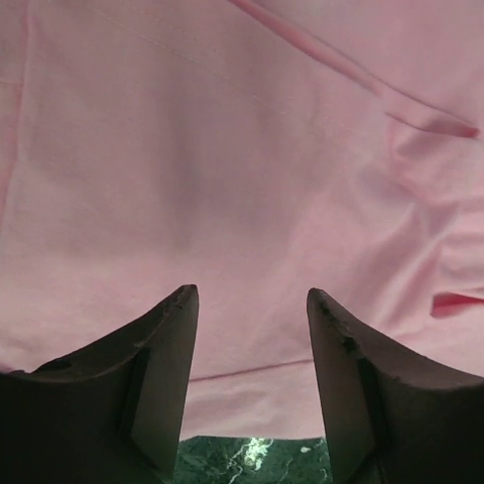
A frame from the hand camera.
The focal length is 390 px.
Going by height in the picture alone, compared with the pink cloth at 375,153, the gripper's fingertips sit lower.
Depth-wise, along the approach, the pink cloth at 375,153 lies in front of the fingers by 6 centimeters.
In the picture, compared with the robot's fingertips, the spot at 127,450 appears lower.
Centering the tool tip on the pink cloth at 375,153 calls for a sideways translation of 5 centimeters to the right.
